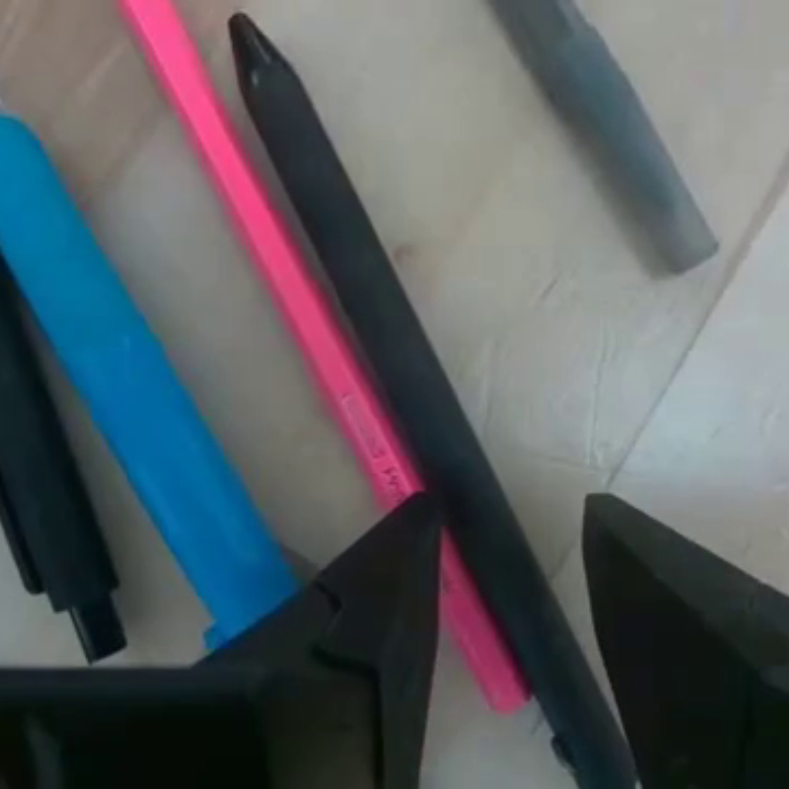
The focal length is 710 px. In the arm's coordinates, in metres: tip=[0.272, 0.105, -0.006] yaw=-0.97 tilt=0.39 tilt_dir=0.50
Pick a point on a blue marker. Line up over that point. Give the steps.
Blue marker: pixel (106, 351)
Where the gripper would land: (509, 517)
Error right in the picture ≈ -0.063 m
Error up in the picture ≈ 0.025 m
Picture right, in the arm's axes = (cos(yaw), sin(yaw)) = (cos(-0.97), sin(-0.97)) = (0.565, -0.825)
Picture up, in the arm's axes = (-sin(yaw), cos(yaw)) = (0.825, 0.565)
Move = error right · picture right + error up · picture up = -0.063 · (0.565, -0.825) + 0.025 · (0.825, 0.565) = (-0.015, 0.066) m
New position = tip + move = (0.272, 0.105) + (-0.015, 0.066) = (0.257, 0.171) m
Distance to move = √((-0.015)² + 0.066²) = 0.068 m
Already lined up (within 0.02 m)? 0.068 ≥ 0.02, so no
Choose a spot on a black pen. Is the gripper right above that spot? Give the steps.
Black pen: pixel (397, 373)
Where the gripper would land: (509, 517)
Error right in the picture ≈ -0.019 m
Error up in the picture ≈ 0.022 m
Picture right, in the arm's axes = (cos(yaw), sin(yaw)) = (cos(-0.97), sin(-0.97)) = (0.565, -0.825)
Picture up, in the arm's axes = (-sin(yaw), cos(yaw)) = (0.825, 0.565)
Move = error right · picture right + error up · picture up = -0.019 · (0.565, -0.825) + 0.022 · (0.825, 0.565) = (0.007, 0.028) m
New position = tip + move = (0.272, 0.105) + (0.007, 0.028) = (0.279, 0.133) m
Distance to move = √(0.007² + 0.028²) = 0.029 m
Lined up (within 0.02 m)? 0.029 ≥ 0.02, so no
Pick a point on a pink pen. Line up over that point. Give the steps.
Pink pen: pixel (301, 329)
Where the gripper would land: (509, 517)
Error right in the picture ≈ -0.033 m
Error up in the picture ≈ 0.029 m
Picture right, in the arm's axes = (cos(yaw), sin(yaw)) = (cos(-0.97), sin(-0.97)) = (0.565, -0.825)
Picture up, in the arm's axes = (-sin(yaw), cos(yaw)) = (0.825, 0.565)
Move = error right · picture right + error up · picture up = -0.033 · (0.565, -0.825) + 0.029 · (0.825, 0.565) = (0.005, 0.044) m
New position = tip + move = (0.272, 0.105) + (0.005, 0.044) = (0.277, 0.149) m
Distance to move = √(0.005² + 0.044²) = 0.044 m
Already lined up (within 0.02 m)? 0.044 ≥ 0.02, so no
